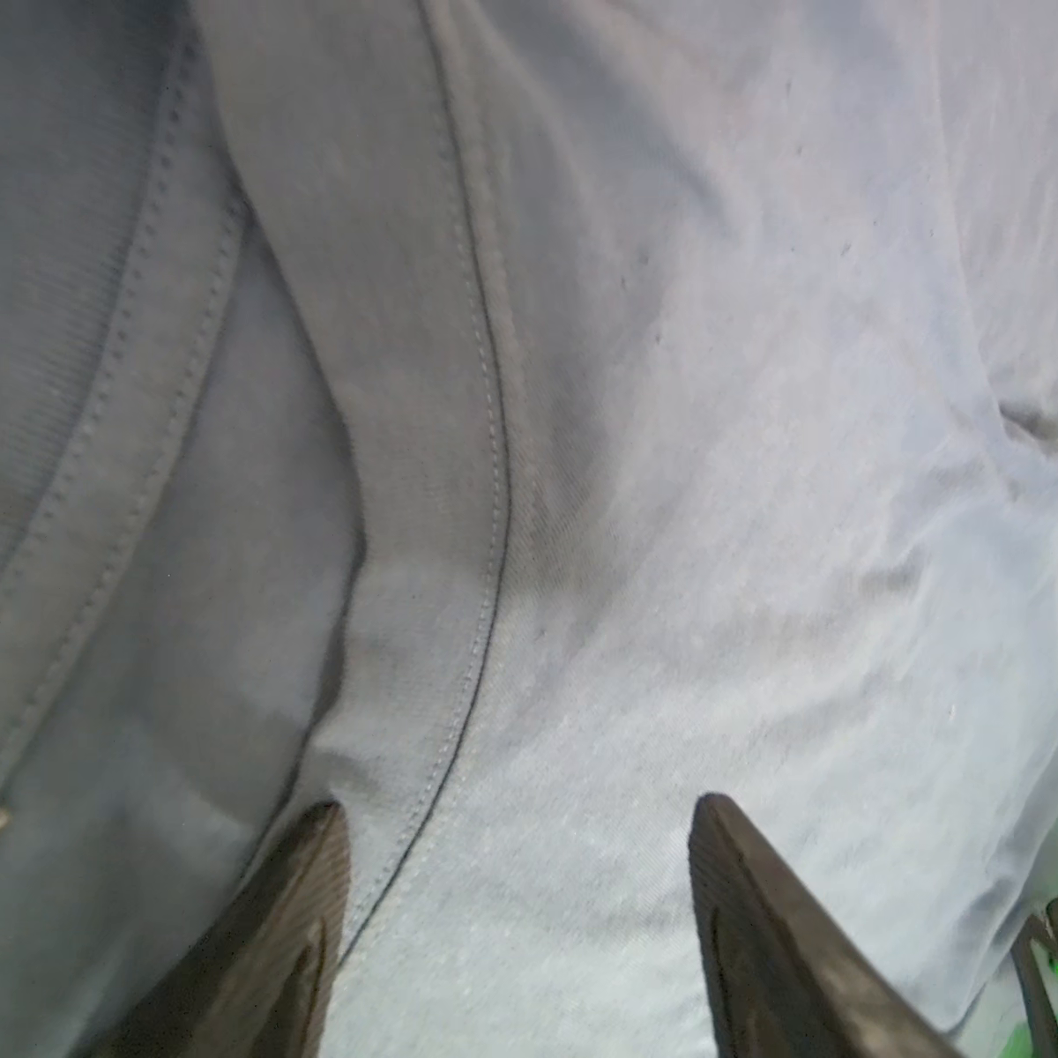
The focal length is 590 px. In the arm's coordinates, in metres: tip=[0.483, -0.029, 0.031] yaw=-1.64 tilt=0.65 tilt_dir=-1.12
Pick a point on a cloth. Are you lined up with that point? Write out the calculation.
Cloth: at (446, 409)
Where the gripper would land if it went straight down: (476, 806)
Error right in the image ≈ -0.003 m
Error up in the image ≈ 0.065 m
Image right, in the arm's axes = (cos(yaw), sin(yaw)) = (cos(-1.64), sin(-1.64)) = (-0.069, -0.998)
Image up, in the arm's axes = (-sin(yaw), cos(yaw)) = (0.998, -0.069)
Move = error right × image right + error up × image up = -0.003 × (-0.069, -0.998) + 0.065 × (0.998, -0.069) = (0.065, -0.001) m
Target = tip + move = (0.483, -0.029) + (0.065, -0.001) = (0.548, -0.030) m
Distance to move = √(0.065² + (-0.001)²) = 0.065 m
Lined up (within 0.02 m)? 0.065 ≥ 0.02, so no
